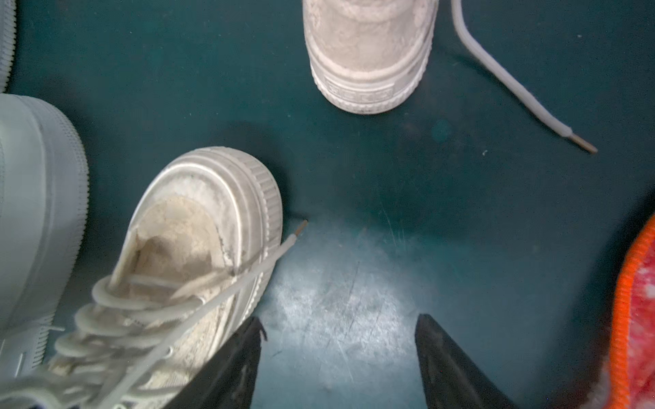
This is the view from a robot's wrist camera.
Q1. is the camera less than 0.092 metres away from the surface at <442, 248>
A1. no

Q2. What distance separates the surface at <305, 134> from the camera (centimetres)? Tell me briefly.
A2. The depth of the surface at <305, 134> is 17.9 centimetres.

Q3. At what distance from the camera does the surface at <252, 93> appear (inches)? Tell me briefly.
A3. In this image, the depth of the surface at <252, 93> is roughly 7.3 inches.

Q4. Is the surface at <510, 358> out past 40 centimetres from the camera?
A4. no

